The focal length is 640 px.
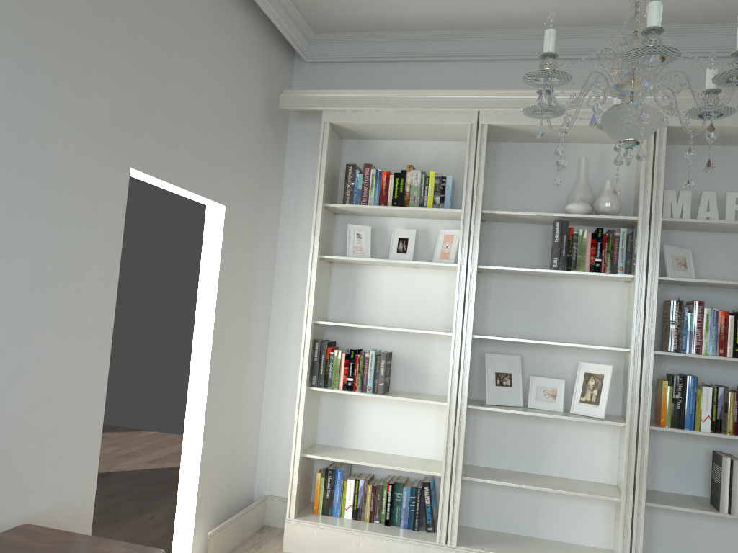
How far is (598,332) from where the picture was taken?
3869 millimetres

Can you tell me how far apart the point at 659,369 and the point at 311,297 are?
2113 mm

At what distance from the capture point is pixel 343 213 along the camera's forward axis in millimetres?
4238

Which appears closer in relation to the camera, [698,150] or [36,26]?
[36,26]

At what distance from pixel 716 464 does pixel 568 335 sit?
104cm

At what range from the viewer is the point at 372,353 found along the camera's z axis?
3891 millimetres

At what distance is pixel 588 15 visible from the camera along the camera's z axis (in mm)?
3801

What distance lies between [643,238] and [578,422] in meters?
1.17

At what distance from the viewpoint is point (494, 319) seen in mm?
4020

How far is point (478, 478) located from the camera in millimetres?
3660

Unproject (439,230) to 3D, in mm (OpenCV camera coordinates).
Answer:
(456, -297, 4148)

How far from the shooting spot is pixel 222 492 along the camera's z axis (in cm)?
383

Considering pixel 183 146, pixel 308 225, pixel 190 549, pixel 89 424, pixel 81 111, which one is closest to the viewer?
pixel 81 111

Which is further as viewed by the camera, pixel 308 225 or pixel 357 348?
pixel 308 225

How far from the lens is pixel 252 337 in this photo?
13.4 ft

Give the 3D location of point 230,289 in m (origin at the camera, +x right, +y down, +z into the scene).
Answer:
(-0.81, 0.07, 3.75)

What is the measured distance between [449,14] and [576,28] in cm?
79

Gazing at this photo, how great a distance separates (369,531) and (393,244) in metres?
1.74

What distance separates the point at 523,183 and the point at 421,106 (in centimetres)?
82

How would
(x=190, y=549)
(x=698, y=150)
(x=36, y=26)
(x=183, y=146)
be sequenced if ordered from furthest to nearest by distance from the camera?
(x=698, y=150)
(x=190, y=549)
(x=183, y=146)
(x=36, y=26)

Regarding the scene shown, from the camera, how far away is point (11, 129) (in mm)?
2106

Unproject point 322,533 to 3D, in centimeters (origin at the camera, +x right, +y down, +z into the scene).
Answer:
(-28, 152, 378)

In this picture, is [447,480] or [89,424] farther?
[447,480]
